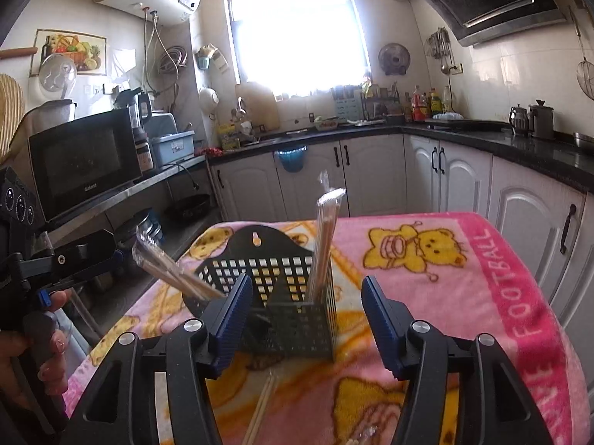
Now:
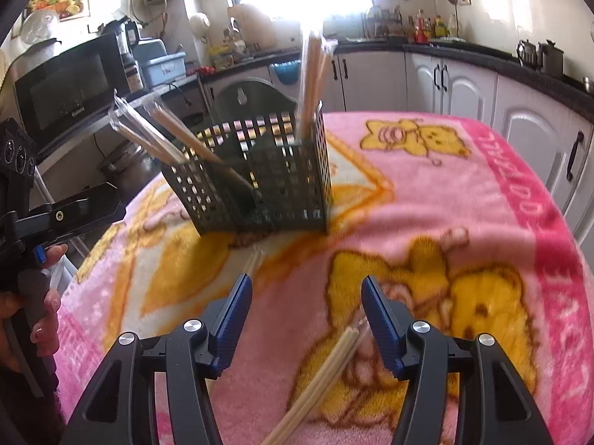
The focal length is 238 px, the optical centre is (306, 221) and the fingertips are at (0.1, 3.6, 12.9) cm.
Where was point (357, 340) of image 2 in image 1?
out of view
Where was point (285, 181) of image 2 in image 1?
[298, 327]
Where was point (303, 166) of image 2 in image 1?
[313, 318]
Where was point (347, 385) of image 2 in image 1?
out of view
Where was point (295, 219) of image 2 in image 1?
[306, 351]
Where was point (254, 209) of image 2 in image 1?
[267, 338]
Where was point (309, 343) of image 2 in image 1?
out of view
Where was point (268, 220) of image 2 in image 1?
[281, 349]
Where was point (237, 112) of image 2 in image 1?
[252, 252]
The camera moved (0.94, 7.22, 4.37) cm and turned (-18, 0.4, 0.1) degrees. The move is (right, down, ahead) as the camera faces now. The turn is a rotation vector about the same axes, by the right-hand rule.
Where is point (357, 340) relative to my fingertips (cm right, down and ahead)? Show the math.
Match in image 1: out of view, so can't triangulate
Depth ≈ 16.2 cm
Right of the camera ≈ 3.9 cm
Down from the camera ≈ 9.1 cm
Offset = (right, down, depth) − fingertips = (3.9, 9.1, 16.2) − (0.1, 3.6, 12.9) = (3.8, 5.5, 3.3) cm
Between the fingers? no
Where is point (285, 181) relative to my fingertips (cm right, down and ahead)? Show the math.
Match in image 1: (298, 327)
Lens distortion: too large to triangulate
Depth ≈ 22.0 cm
Right of the camera = (x − centre x) × depth ÷ focal length = (285 − 306) × 22.0 ÷ 238 = -1.9 cm
Down from the camera = (y − centre y) × depth ÷ focal length = (181 − 221) × 22.0 ÷ 238 = -3.7 cm
Offset = (right, down, depth) − fingertips = (-1.9, -3.7, 22.0) − (0.1, 3.6, 12.9) = (-2.0, -7.3, 9.1) cm
Between the fingers? no
